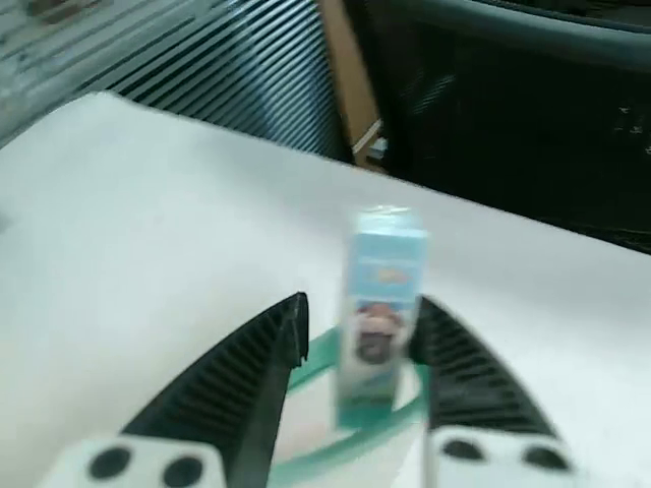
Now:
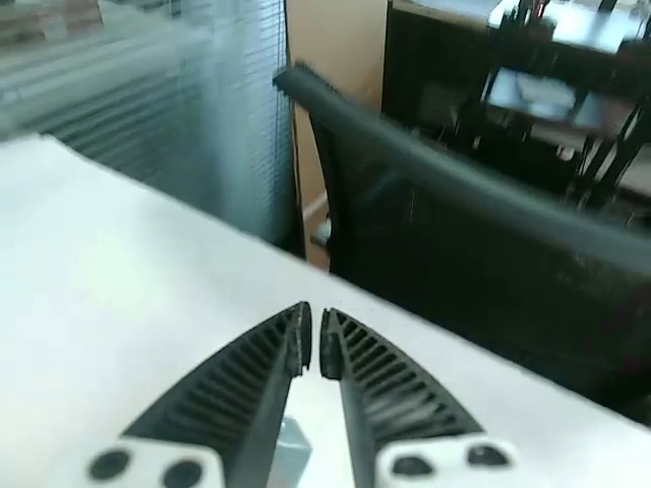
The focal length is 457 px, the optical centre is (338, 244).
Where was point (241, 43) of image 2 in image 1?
out of view
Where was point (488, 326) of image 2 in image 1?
[569, 220]
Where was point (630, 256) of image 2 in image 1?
out of view
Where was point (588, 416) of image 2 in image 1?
out of view
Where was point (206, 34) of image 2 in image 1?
out of view
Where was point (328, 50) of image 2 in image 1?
out of view
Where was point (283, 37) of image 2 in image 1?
out of view
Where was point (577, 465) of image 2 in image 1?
out of view
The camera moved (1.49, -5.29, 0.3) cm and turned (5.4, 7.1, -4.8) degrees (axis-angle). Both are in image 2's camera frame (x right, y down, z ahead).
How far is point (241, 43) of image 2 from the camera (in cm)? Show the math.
In image 1: out of view, so can't triangulate
Depth: about 92.3 cm
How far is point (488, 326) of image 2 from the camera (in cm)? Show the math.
In image 1: (569, 220)
Lens distortion: small
Without the rotation = (569, 220) rotated by (-5.4, -7.1, 4.8) degrees = (501, 279)
Parallax in y = 279 - 326 = -47 px
Pixels from centre = 279 - 244 = 35 px
Depth = (focal length * move down - pixels from centre * move ahead) / parallax = (457 * (-5.29) - 35 * 0.3) / (-47) = (-2417.53 - 10.5) / (-47) = -2428.03 / (-47) = 51.7 cm
